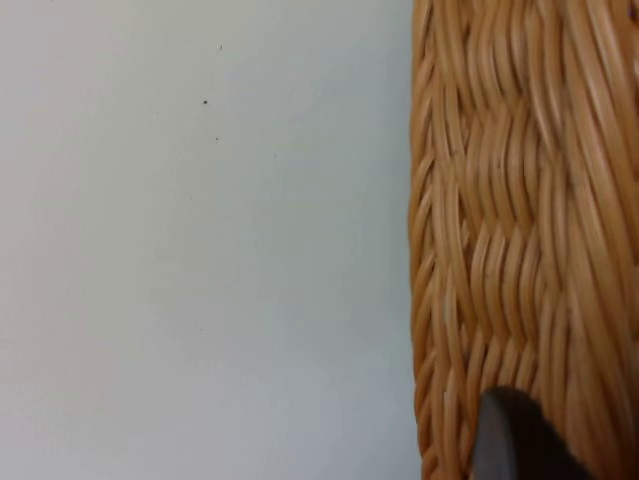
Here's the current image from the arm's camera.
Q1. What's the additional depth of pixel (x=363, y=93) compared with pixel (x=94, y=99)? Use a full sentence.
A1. The depth of pixel (x=363, y=93) exceeds that of pixel (x=94, y=99) by 2.7 inches.

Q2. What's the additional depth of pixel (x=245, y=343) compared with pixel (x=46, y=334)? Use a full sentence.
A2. The depth of pixel (x=245, y=343) exceeds that of pixel (x=46, y=334) by 1.7 inches.

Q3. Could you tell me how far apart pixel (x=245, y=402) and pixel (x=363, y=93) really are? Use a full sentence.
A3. Going straight from pixel (x=245, y=402) to pixel (x=363, y=93) covers 6.6 inches.

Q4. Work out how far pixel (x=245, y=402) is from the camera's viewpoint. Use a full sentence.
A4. In camera coordinates, pixel (x=245, y=402) has a depth of 11.2 inches.

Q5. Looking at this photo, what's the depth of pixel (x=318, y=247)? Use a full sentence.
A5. From the lens, pixel (x=318, y=247) is about 12.0 inches away.

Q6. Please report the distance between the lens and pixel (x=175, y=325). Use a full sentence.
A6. From the lens, pixel (x=175, y=325) is about 10.6 inches away.

